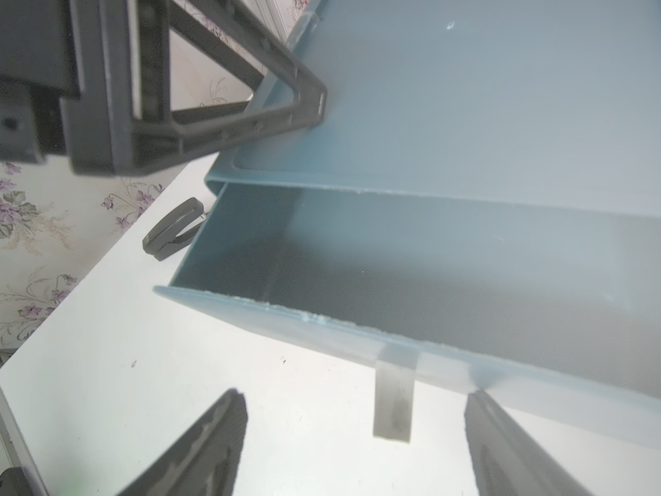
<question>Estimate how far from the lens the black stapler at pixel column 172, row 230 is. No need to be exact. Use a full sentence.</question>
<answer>The range from the camera to the black stapler at pixel column 172, row 230 is 406 mm.</answer>
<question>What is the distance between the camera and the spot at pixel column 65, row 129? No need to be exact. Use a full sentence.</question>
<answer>The spot at pixel column 65, row 129 lies at roughly 78 mm from the camera.</answer>
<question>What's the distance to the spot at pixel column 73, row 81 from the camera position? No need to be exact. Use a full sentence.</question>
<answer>The spot at pixel column 73, row 81 appears at a camera distance of 77 mm.</answer>
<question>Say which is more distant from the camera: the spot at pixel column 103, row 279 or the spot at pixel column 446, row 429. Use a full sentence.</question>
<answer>Out of the spot at pixel column 103, row 279 and the spot at pixel column 446, row 429, the one further from the camera is the spot at pixel column 103, row 279.</answer>
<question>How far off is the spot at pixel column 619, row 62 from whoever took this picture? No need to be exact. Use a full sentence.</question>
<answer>In camera coordinates, the spot at pixel column 619, row 62 has a depth of 100 mm.</answer>
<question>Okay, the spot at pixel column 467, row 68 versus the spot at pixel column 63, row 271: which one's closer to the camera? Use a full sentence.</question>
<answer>Of the two, the spot at pixel column 467, row 68 and the spot at pixel column 63, row 271, the one nearest the camera is the spot at pixel column 467, row 68.</answer>
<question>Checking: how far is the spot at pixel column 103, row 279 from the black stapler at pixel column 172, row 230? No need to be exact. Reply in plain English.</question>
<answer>Straight-line distance, the spot at pixel column 103, row 279 to the black stapler at pixel column 172, row 230: 150 mm.</answer>
